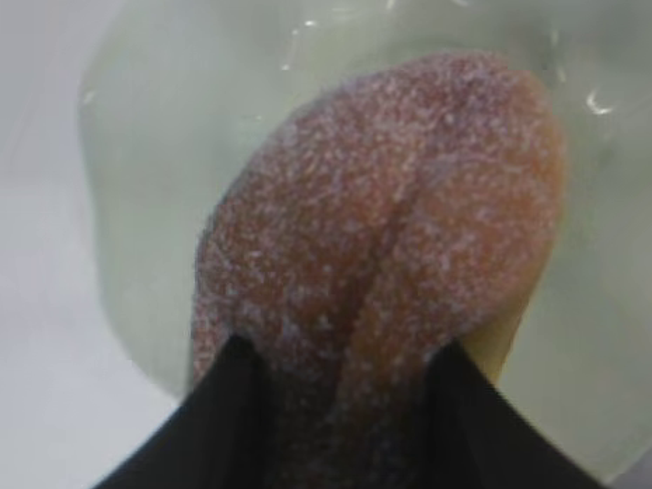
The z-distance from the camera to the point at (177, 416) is 92 mm.
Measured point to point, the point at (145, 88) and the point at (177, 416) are 153 mm apart.
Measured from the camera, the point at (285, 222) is 103 mm away.
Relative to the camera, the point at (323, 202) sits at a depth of 102 mm.
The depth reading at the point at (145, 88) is 221 mm.
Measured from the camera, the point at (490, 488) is 75 mm away.
